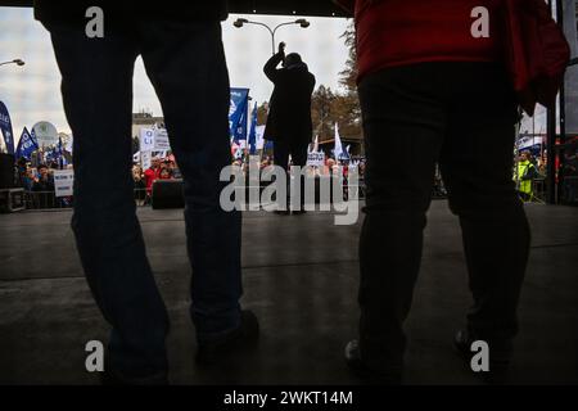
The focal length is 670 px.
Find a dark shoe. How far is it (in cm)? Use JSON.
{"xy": [132, 379], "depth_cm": 167.6}
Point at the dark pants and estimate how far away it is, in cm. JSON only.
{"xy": [113, 185], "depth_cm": 170.7}
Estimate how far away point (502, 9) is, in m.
1.726
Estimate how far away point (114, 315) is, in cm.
170.2
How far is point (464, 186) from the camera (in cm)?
181.5
